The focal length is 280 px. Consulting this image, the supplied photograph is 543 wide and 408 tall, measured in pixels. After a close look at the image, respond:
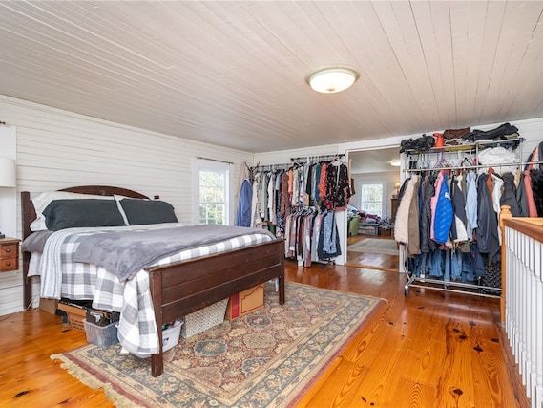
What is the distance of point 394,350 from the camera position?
210 centimetres

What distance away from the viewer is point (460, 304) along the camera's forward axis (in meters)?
3.02

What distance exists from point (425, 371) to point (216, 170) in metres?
4.33

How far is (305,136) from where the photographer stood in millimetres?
4385

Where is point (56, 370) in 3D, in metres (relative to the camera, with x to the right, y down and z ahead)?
(-1.45, 1.13, 1.92)

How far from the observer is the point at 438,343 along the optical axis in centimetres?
218

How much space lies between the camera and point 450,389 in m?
1.65

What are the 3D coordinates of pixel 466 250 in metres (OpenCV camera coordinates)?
(2.18, 0.52, 3.04)

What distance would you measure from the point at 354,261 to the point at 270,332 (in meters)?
3.18

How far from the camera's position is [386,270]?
440 centimetres

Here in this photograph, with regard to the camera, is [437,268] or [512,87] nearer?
[512,87]

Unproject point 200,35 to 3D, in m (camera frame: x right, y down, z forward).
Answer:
(-0.45, -1.07, 1.78)

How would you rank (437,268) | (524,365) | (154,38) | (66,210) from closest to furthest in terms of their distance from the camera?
(524,365) → (154,38) → (66,210) → (437,268)

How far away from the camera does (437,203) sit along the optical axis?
10.4 feet

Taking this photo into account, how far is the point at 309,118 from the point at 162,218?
7.55 feet

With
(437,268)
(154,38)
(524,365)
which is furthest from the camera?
(437,268)

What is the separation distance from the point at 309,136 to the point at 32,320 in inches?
158

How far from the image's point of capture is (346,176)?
4.57 m

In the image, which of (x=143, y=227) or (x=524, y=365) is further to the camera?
(x=143, y=227)

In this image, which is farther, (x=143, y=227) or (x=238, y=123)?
(x=238, y=123)

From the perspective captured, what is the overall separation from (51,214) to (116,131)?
1420 millimetres

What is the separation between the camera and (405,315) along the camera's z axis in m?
2.73

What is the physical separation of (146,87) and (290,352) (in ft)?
8.52
